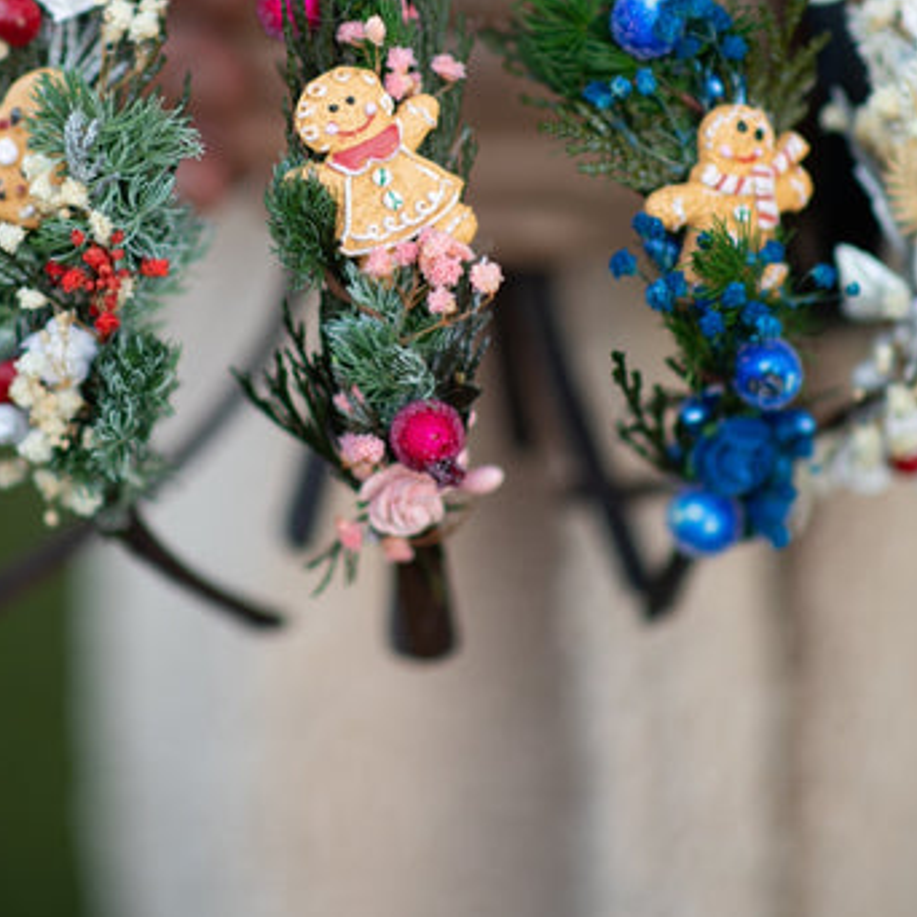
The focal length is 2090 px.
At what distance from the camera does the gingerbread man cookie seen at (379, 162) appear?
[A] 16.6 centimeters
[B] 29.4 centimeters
B

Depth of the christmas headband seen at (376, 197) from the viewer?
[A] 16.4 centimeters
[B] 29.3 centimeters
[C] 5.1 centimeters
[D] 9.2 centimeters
B

